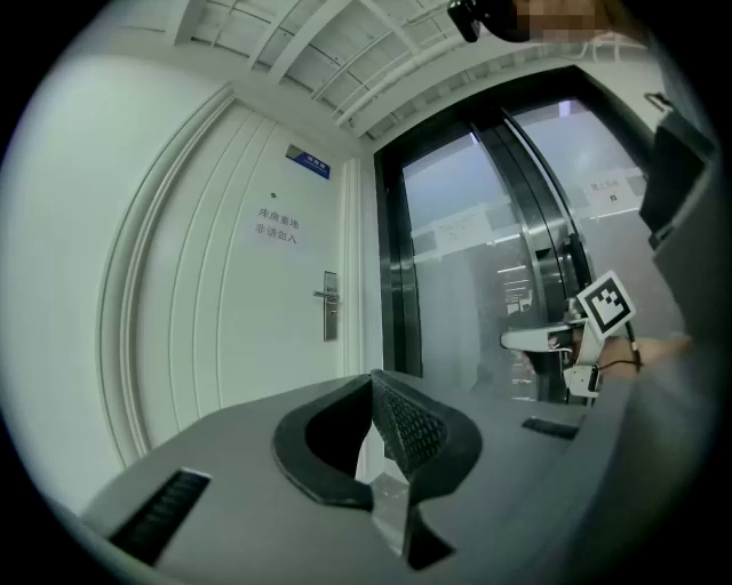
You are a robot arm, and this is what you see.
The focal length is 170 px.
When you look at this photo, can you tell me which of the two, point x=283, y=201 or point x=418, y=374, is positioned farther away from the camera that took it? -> point x=418, y=374
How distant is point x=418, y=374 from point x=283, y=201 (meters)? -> 1.195
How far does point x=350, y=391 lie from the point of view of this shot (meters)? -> 0.083
